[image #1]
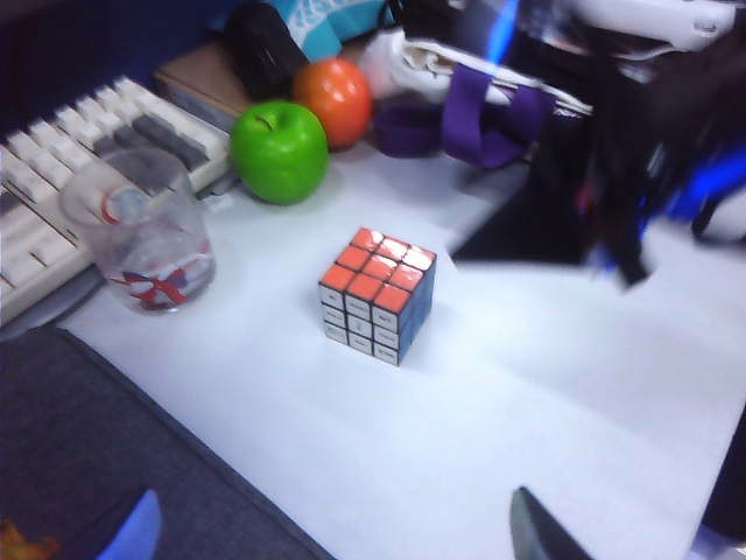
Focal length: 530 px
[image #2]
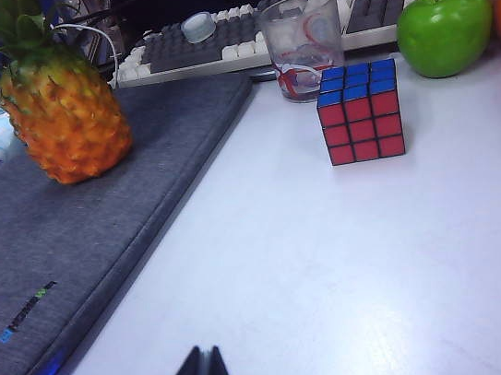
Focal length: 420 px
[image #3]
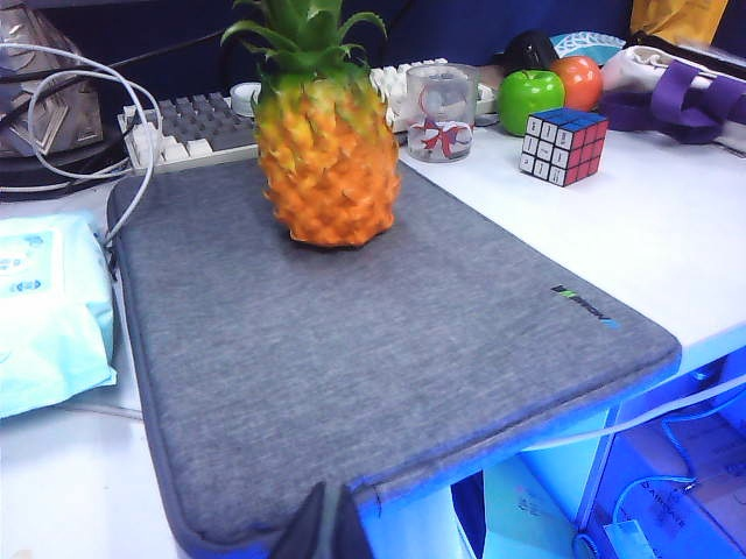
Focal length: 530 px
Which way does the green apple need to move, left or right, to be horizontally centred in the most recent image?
Left.
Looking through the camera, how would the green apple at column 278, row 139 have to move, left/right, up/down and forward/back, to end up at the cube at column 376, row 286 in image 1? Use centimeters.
Right by 8.0 cm, down by 11.6 cm, back by 9.2 cm.
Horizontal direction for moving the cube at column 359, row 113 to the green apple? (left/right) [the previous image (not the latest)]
Right.
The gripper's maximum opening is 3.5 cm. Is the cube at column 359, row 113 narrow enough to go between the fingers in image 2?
No.
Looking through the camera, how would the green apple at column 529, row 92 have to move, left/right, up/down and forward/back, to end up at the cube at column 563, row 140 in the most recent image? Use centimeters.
Right by 0.2 cm, down by 8.6 cm, back by 11.2 cm.
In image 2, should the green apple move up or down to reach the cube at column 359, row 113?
Down.
